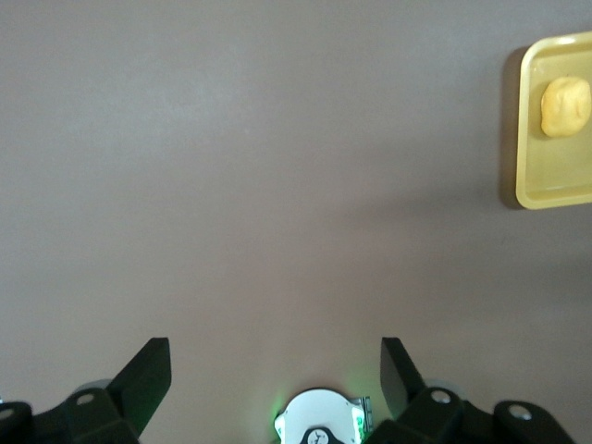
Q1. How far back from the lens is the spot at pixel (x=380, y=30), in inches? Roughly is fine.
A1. Its depth is about 22 in.

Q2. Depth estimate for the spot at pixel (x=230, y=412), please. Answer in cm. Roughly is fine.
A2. 75 cm from the camera.

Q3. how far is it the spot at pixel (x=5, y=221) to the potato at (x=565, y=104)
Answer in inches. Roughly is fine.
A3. About 38 in.

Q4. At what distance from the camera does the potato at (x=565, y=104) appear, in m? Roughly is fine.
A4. 0.54 m.

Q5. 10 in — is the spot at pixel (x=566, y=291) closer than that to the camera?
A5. No

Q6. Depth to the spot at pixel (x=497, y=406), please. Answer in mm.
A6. Looks like 101 mm.

